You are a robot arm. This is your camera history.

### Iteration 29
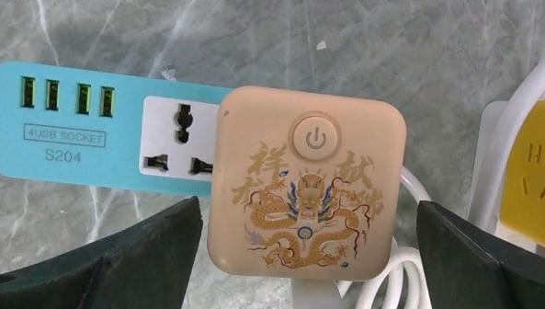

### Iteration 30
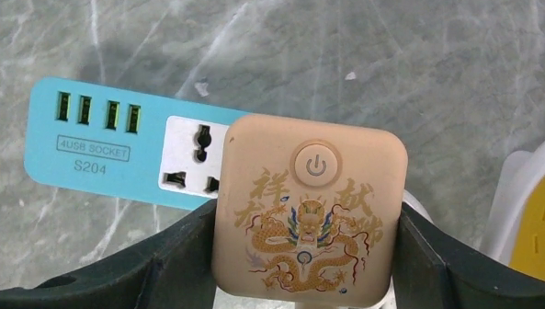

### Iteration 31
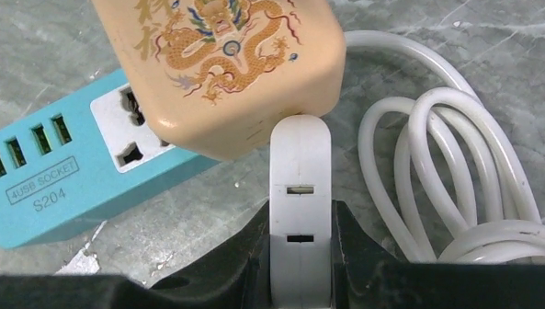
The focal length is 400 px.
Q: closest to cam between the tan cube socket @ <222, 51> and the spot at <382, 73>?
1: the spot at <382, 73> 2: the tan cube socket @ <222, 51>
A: 2
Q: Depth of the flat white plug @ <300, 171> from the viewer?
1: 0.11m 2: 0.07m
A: 1
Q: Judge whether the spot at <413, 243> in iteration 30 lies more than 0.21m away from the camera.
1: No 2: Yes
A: 1
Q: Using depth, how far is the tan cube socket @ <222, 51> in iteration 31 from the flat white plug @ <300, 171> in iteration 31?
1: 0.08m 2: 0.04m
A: 2
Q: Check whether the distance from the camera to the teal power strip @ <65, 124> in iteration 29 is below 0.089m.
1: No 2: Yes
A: 1
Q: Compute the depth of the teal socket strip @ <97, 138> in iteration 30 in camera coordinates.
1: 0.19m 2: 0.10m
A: 1
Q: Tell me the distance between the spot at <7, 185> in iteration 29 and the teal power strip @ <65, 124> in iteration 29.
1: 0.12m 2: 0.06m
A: 2
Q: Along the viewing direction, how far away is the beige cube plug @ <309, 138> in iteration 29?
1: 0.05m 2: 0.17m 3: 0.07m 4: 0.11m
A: 4
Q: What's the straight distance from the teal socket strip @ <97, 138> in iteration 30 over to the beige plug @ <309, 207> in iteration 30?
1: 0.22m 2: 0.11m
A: 2
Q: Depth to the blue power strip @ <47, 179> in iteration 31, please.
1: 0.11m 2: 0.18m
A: 2
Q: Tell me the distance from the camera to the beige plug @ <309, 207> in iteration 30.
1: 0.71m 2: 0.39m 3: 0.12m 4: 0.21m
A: 3
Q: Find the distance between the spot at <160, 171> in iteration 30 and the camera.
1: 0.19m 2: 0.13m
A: 1
